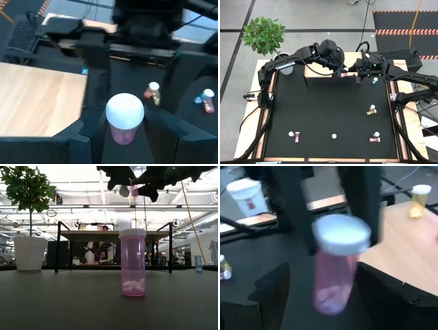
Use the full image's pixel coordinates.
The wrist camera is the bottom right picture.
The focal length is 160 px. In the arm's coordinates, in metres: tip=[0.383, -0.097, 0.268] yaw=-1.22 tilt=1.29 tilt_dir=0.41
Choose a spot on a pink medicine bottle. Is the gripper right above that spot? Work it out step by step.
Pink medicine bottle: pixel (337, 270)
Going straight down, the gripper lands at: (322, 268)
Offset right in the picture: about 0.008 m
Offset up in the picture: about -0.018 m
Picture right, in the arm's axes = (cos(yaw), sin(yaw)) = (cos(-1.22), sin(-1.22)) = (0.344, -0.939)
Picture up, in the arm's axes = (-sin(yaw), cos(yaw)) = (0.939, 0.344)
Move = offset right * picture right + offset up * picture up = 0.008 * (0.344, -0.939) + (-0.018) * (0.939, 0.344) = (-0.014, -0.014) m
Goal = tip + move = (0.383, -0.097) + (-0.014, -0.014) = (0.369, -0.111) m
Length of the move = sqrt((-0.014)^2 + (-0.014)^2) = 0.01980 m
Lined up (within 0.02 m)? 0.01980 < 0.02, so yes
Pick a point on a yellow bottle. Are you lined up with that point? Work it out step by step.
Yellow bottle: pixel (418, 200)
Going straight down, the gripper lands at: (322, 268)
Offset right in the picture: about 0.187 m
Offset up in the picture: about 0.213 m
Picture right, in the arm's axes = (cos(yaw), sin(yaw)) = (cos(-1.22), sin(-1.22)) = (0.344, -0.939)
Picture up, in the arm's axes = (-sin(yaw), cos(yaw)) = (0.939, 0.344)
Move = offset right * picture right + offset up * picture up = 0.187 * (0.344, -0.939) + 0.213 * (0.939, 0.344) = (0.264, -0.102) m
Goal = tip + move = (0.383, -0.097) + (0.264, -0.102) = (0.647, -0.199) m
Length of the move = sqrt(0.264^2 + (-0.102)^2) = 0.283 m
Lined up (within 0.02 m)? 0.283 >= 0.02, so no
